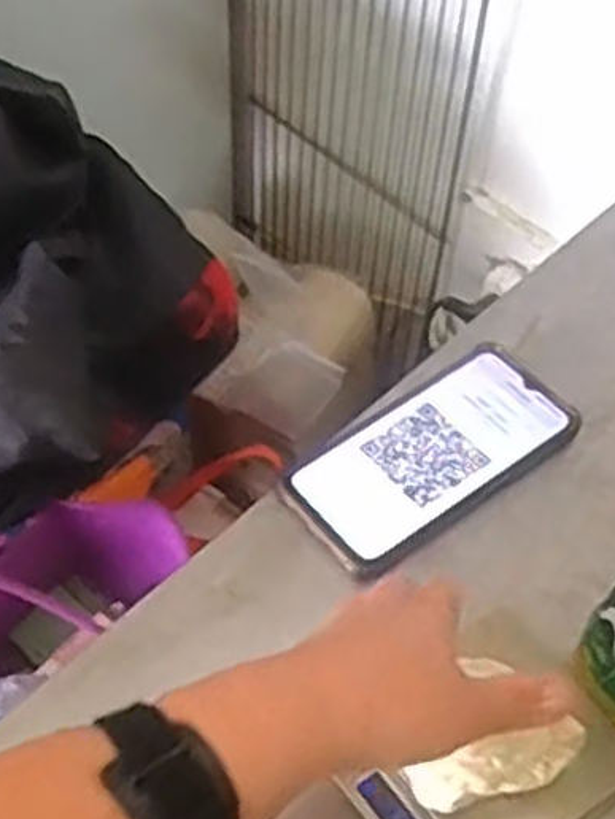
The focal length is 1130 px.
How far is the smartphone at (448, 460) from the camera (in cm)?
63.9
